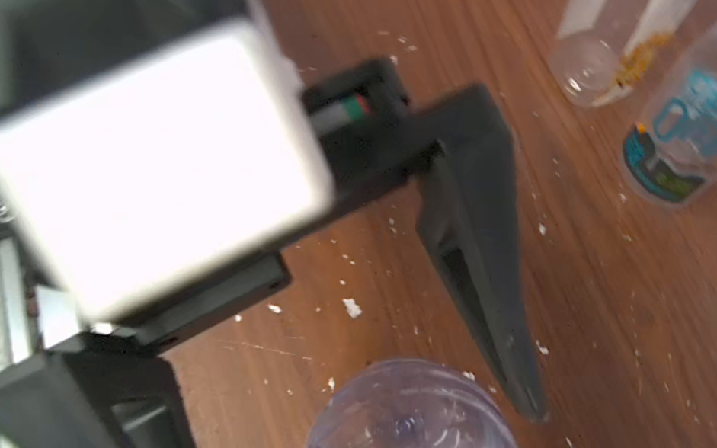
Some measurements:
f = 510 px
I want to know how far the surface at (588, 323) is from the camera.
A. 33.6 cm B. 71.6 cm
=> A. 33.6 cm
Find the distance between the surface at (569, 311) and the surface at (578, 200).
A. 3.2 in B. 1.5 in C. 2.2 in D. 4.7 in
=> A. 3.2 in
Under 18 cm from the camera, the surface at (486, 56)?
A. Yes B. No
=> B. No
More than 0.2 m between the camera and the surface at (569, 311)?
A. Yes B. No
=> A. Yes
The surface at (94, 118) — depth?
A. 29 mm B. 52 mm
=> B. 52 mm
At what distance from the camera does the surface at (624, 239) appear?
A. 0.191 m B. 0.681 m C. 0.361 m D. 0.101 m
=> C. 0.361 m
